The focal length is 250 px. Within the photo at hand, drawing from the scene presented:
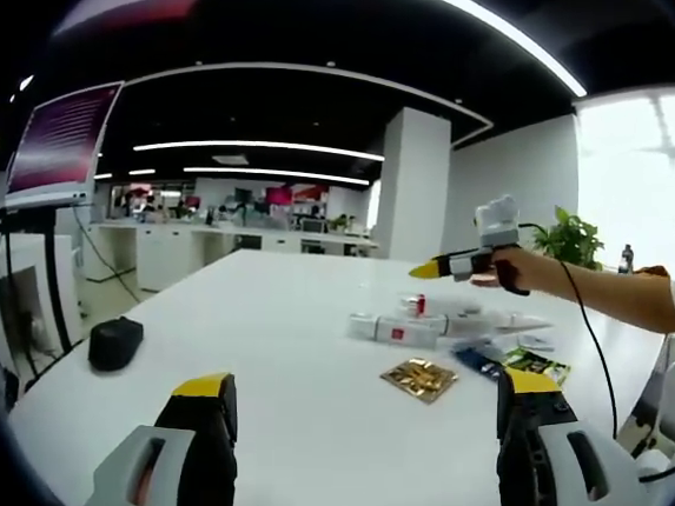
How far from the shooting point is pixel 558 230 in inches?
29.25

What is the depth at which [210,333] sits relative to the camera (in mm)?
286

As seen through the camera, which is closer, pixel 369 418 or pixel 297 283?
pixel 369 418

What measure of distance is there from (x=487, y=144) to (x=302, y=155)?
12.093ft

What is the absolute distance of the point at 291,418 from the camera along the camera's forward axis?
0.16 m

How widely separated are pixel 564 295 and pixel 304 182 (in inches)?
212.63

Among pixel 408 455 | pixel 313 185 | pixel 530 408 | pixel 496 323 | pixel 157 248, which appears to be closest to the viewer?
pixel 530 408

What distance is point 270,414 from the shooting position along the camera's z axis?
165 mm

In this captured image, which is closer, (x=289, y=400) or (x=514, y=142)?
(x=289, y=400)

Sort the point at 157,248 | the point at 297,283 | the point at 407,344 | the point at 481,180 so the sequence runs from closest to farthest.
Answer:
the point at 407,344 → the point at 297,283 → the point at 157,248 → the point at 481,180

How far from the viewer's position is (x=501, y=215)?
0.31m

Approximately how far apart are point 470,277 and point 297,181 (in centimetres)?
533.3

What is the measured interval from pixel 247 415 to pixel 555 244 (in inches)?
44.90

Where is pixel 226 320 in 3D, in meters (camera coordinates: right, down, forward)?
(-0.167, 0.099, 0.337)

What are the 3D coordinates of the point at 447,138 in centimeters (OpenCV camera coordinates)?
(145.1, -158.5, 290.1)

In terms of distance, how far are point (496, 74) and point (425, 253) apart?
94.92 inches

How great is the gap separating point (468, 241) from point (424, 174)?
131.9 cm

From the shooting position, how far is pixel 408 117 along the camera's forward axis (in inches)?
110.69

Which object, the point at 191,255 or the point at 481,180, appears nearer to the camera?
the point at 191,255

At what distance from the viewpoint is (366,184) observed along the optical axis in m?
5.32

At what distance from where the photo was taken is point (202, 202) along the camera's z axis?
509.1cm

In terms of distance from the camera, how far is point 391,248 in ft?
9.81

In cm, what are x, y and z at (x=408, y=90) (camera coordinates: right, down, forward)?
(78.8, -196.1, 242.7)
